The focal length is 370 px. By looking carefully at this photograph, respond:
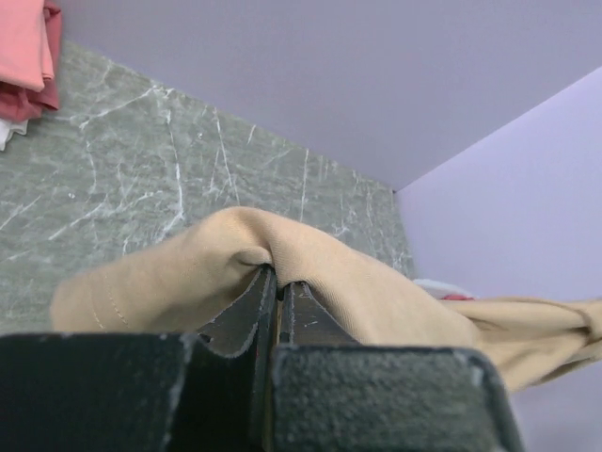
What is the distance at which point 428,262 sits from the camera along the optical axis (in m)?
0.956

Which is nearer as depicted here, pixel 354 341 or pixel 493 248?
pixel 354 341

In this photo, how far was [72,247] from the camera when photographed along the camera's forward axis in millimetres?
438

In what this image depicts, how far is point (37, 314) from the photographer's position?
38.7cm

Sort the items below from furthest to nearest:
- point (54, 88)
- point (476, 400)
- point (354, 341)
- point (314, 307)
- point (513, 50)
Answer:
point (513, 50), point (54, 88), point (314, 307), point (354, 341), point (476, 400)

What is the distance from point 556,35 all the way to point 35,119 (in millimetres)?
874

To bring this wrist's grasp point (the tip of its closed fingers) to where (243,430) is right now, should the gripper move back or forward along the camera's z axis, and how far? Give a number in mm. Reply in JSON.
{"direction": "back", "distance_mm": 86}

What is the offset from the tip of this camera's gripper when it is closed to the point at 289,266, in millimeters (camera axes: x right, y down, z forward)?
(2, -4, -16)

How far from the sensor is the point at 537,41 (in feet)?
2.242

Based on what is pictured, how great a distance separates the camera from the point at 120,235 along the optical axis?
483 mm

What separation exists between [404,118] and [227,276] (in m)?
0.764

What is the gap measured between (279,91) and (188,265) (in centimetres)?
62.1

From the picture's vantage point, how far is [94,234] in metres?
0.461

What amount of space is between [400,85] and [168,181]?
486 millimetres

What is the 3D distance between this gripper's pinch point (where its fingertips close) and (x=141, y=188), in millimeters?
451

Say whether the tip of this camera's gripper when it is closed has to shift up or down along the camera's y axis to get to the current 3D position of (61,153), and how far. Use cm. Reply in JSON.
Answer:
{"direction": "up", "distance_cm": 11.7}

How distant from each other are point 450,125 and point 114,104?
70.6cm

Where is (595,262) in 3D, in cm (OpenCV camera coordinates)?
(56.2, 6.4, 69.0)

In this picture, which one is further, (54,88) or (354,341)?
(54,88)

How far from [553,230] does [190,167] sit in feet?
2.391

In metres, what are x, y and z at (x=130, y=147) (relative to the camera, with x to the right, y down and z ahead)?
(-0.255, -0.122, 0.550)

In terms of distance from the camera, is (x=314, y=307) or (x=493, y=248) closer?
(x=314, y=307)

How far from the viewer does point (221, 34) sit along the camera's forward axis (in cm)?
59.3

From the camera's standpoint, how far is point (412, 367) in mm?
32

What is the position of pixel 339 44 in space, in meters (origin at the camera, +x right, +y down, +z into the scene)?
(0.068, -0.319, 0.636)

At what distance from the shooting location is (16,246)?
1.316ft

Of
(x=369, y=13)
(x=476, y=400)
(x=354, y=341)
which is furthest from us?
(x=369, y=13)
